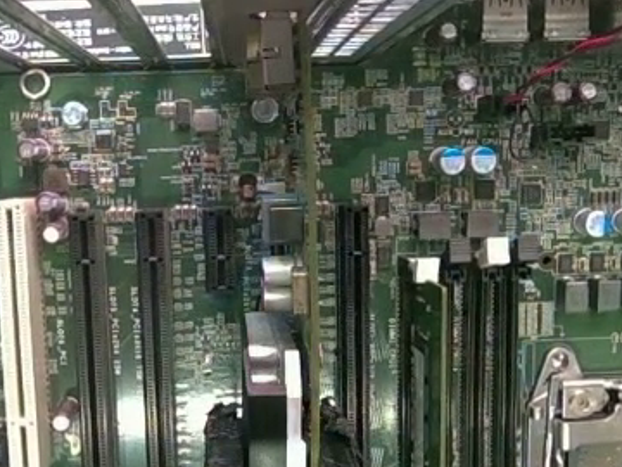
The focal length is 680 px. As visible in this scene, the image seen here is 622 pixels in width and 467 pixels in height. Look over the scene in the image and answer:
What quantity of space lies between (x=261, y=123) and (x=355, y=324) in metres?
0.069

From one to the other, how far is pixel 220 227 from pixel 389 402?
0.256 feet

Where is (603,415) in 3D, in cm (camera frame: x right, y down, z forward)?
(9.3, 5.8, 22.8)

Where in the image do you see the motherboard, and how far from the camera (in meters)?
[158, 147], 0.205 meters

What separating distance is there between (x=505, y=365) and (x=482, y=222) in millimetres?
47

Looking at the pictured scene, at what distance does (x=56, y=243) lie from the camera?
0.203m

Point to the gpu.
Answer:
(273, 376)

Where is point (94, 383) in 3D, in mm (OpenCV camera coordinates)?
(-68, 47, 209)

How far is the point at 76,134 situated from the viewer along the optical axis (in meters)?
0.202

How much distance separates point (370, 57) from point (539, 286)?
9.0cm

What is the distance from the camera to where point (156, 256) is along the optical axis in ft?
0.678

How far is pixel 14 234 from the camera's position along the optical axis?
0.191 meters

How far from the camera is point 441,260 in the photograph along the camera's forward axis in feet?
0.676

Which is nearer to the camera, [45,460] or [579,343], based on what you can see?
[45,460]

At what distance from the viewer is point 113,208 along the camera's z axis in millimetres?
205

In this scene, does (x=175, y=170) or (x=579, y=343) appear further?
(x=579, y=343)

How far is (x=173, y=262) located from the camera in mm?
210

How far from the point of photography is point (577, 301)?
22.1 cm
